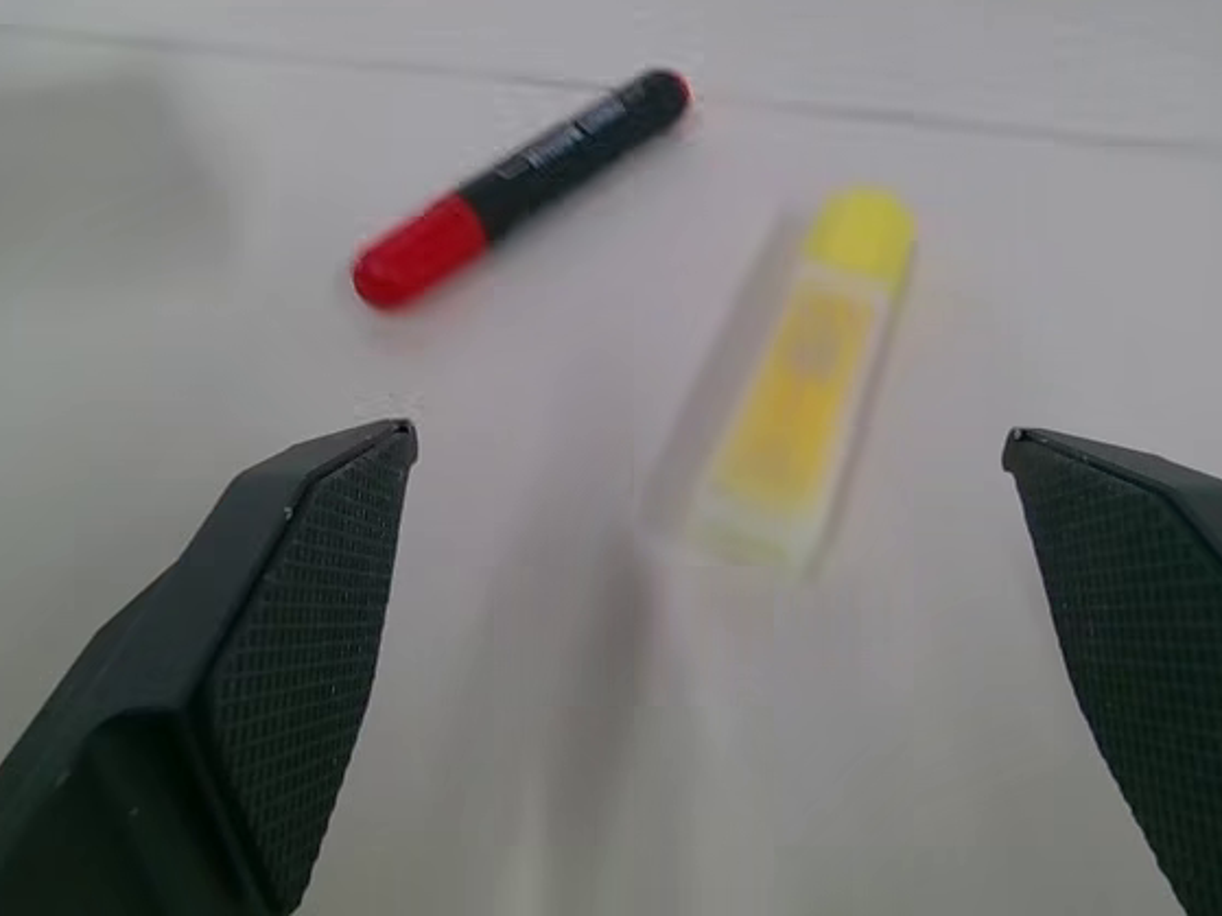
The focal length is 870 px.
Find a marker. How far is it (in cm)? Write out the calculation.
Position in the image: (442, 239)
Endpoints: (504, 161), (537, 210)
Size in the image = sqrt((537 - 504)^2 + (210 - 161)^2) = 59 px
Physical size: about 1.5 cm
Distance = focal length * physical size / size in the image = 870 * 1.5 / 59 = 22.1 cm
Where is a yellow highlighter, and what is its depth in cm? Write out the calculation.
Position in the image: (777, 462)
Endpoints: (757, 361), (863, 396)
Size in the image = sqrt((863 - 757)^2 + (396 - 361)^2) = 112 px
Physical size: about 2.3 cm
Distance = focal length * physical size / size in the image = 870 * 2.3 / 112 = 17.9 cm
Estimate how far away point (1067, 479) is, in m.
0.090
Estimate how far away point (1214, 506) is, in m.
0.072
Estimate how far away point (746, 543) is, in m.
0.154
